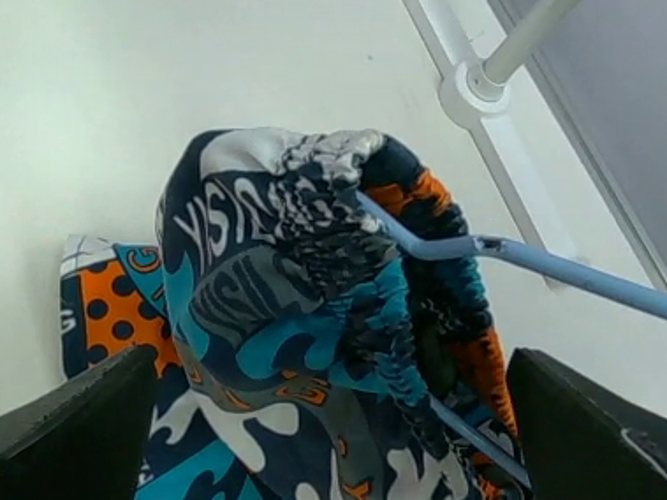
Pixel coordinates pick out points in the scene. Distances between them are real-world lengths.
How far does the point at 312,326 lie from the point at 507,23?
62.4cm

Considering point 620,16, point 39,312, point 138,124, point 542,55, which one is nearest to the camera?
point 39,312

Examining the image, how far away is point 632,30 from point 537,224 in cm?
22.5

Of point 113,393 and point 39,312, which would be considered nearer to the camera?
point 113,393

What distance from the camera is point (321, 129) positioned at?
1.813 feet

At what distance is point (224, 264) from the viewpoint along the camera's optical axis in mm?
182

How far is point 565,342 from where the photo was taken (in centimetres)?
55.5

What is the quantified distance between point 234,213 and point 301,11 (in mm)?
460

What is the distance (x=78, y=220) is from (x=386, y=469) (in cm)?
33.5

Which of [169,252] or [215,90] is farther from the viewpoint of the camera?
[215,90]

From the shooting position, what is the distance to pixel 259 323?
0.598ft

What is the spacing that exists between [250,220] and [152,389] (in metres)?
0.047

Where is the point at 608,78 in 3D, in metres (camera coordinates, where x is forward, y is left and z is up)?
(0.677, -0.270, 0.168)

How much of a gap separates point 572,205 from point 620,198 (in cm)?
8.4

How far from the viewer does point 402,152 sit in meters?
0.148

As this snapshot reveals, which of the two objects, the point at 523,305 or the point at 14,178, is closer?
the point at 14,178

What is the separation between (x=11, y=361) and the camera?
0.405m

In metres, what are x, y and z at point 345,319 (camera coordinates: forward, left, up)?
(0.165, -0.003, -0.017)

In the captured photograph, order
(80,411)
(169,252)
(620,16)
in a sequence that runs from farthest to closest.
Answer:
(620,16) > (169,252) > (80,411)

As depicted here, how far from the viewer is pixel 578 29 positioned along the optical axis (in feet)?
2.263

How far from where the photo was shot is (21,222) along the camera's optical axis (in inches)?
17.31

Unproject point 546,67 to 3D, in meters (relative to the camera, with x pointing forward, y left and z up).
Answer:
(0.706, -0.218, 0.186)

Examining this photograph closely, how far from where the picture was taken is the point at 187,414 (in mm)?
410
